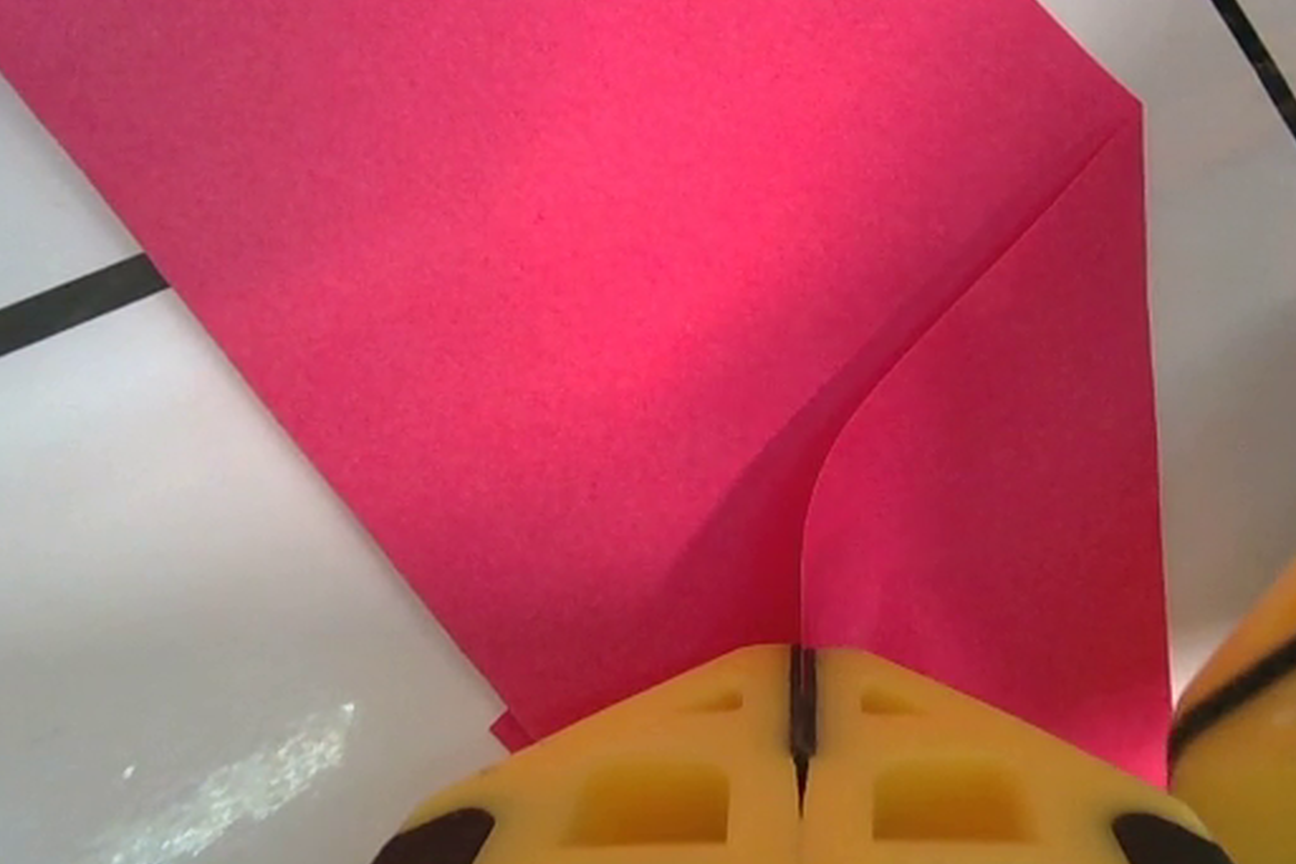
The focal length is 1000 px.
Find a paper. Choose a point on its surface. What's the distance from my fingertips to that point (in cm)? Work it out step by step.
Where the fingertips would meet: at (803, 700), depth ~ 9.4 cm
Paper: at (559, 92), depth ~ 10.5 cm
Ahead = object depth - fingertip depth = 10.5 - 9.4 = 1.1 cm
Right of the fingertips ~ -2.5 cm
Down from the fingertips ~ -6.0 cm
Total distance = sqrt(ahead**2 + right**2 + down**2) = sqrt(1.1**2 + (-2.5)**2 + (-6.0)**2) = 6.6 cm
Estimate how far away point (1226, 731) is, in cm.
7.3
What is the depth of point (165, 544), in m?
0.09
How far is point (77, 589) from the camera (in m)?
0.08
